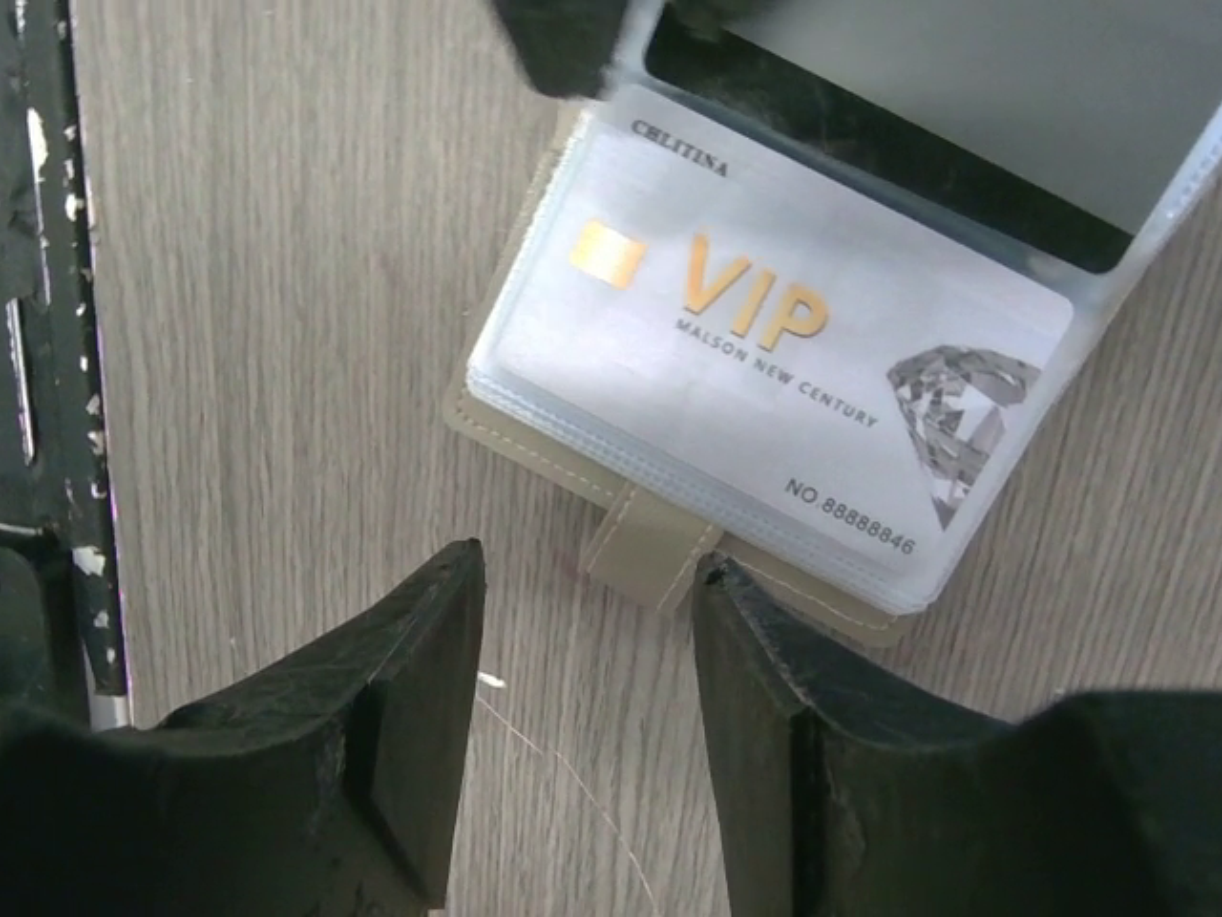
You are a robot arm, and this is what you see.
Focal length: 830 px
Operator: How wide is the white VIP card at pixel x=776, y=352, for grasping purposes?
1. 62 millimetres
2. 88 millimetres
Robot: 1
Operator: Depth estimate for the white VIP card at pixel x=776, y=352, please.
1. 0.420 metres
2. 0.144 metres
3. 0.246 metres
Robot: 2
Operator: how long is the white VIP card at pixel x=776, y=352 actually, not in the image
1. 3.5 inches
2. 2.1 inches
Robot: 1
